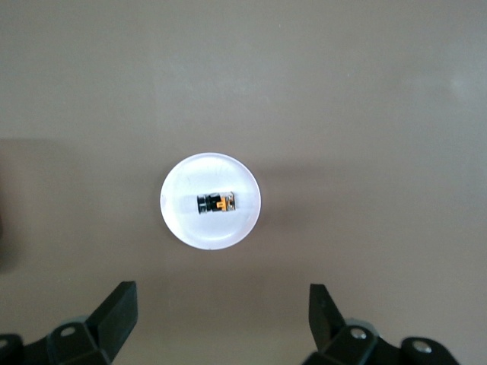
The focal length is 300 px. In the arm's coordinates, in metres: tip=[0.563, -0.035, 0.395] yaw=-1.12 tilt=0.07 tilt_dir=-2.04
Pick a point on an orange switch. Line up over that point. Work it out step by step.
Orange switch: pixel (217, 202)
Spot straight below the gripper: (228, 179)
Gap right in the picture ≈ -0.020 m
Gap up in the picture ≈ -0.037 m
Picture right, in the arm's axes = (cos(yaw), sin(yaw)) = (cos(-1.12), sin(-1.12)) = (0.436, -0.900)
Picture up, in the arm's axes = (-sin(yaw), cos(yaw)) = (0.900, 0.436)
Move = gap right × picture right + gap up × picture up = -0.020 × (0.436, -0.900) + (-0.037) × (0.900, 0.436) = (-0.042, 0.002) m
New position = tip + move = (0.563, -0.035) + (-0.042, 0.002) = (0.521, -0.033) m
Distance to move = √((-0.042)² + 0.002²) = 0.042 m
Lined up already (within 0.02 m)? 0.042 ≥ 0.02, so no
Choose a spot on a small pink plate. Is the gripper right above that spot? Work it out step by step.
Small pink plate: pixel (182, 222)
Spot straight below the gripper: (228, 179)
Gap right in the picture ≈ -0.090 m
Gap up in the picture ≈ -0.082 m
Picture right, in the arm's axes = (cos(yaw), sin(yaw)) = (cos(-1.12), sin(-1.12)) = (0.436, -0.900)
Picture up, in the arm's axes = (-sin(yaw), cos(yaw)) = (0.900, 0.436)
Move = gap right × picture right + gap up × picture up = -0.090 × (0.436, -0.900) + (-0.082) × (0.900, 0.436) = (-0.113, 0.045) m
New position = tip + move = (0.563, -0.035) + (-0.113, 0.045) = (0.450, 0.010) m
Distance to move = √((-0.113)² + 0.045²) = 0.122 m
Lined up (within 0.02 m)? 0.122 ≥ 0.02, so no
